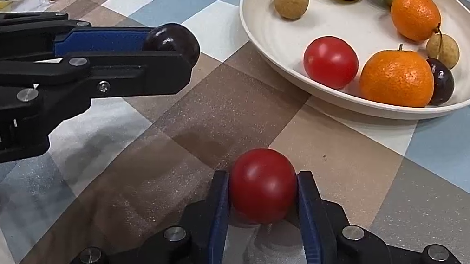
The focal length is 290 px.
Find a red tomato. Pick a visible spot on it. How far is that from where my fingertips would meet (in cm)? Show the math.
Where the fingertips would meet: pixel (264, 189), depth ≈ 12.9 cm
Red tomato: pixel (262, 184), depth ≈ 11.3 cm
Forward = object depth - fingertip depth = 11.3 - 12.9 = -1.6 cm
Right of the fingertips ≈ -0.1 cm
Down from the fingertips ≈ -0.7 cm
Distance = √(forward² + right² + down²) = √((-1.6)² + (-0.1)² + (-0.7)²) = 1.7 cm
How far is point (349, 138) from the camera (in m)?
0.160
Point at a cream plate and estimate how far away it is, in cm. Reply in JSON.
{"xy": [363, 23], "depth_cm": 22.8}
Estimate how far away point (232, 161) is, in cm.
15.5
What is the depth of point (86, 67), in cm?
8.7
